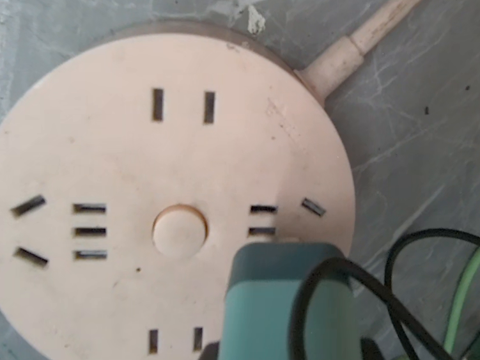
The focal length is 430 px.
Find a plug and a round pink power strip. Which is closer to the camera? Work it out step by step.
Plug: at (275, 311), depth ~ 8.1 cm
Round pink power strip: at (124, 171), depth ~ 11.0 cm
Comparison: 8.1 < 11.0
Closer to the camera: plug
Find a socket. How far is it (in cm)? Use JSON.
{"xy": [172, 341], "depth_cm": 12.5}
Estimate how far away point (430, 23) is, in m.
0.146
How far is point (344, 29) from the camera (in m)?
0.141
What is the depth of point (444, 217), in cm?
16.7
